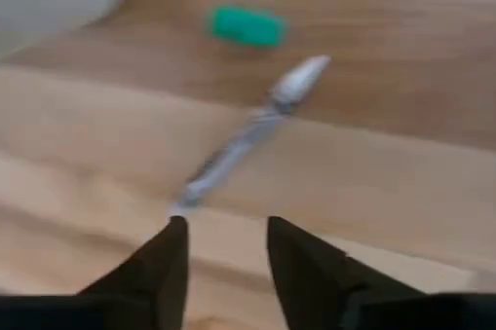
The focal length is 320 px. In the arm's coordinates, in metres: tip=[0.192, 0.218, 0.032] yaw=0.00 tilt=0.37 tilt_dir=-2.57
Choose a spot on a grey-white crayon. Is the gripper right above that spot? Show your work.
Grey-white crayon: at (246, 136)
Spot straight below the gripper: (255, 171)
Error right in the image: about -0.005 m
Error up in the image: about 0.016 m
Image right, in the arm's axes = (cos(yaw), sin(yaw)) = (cos(0.00), sin(0.00)) = (1.000, 0.000)
Image up, in the arm's axes = (-sin(yaw), cos(yaw)) = (0.000, 1.000)
Move = error right * image right + error up * image up = -0.005 * (1.000, 0.000) + 0.016 * (0.000, 1.000) = (-0.005, 0.016) m
Target = tip + move = (0.192, 0.218) + (-0.005, 0.016) = (0.187, 0.234) m
Distance to move = sqrt((-0.005)^2 + 0.016^2) = 0.017 m
Lined up (within 0.02 m)? 0.017 < 0.02, so yes
